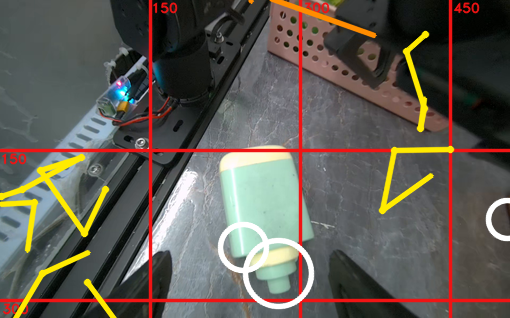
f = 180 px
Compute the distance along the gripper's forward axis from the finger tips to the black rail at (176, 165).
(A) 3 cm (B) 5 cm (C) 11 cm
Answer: (C)
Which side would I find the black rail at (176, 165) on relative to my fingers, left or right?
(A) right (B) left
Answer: (B)
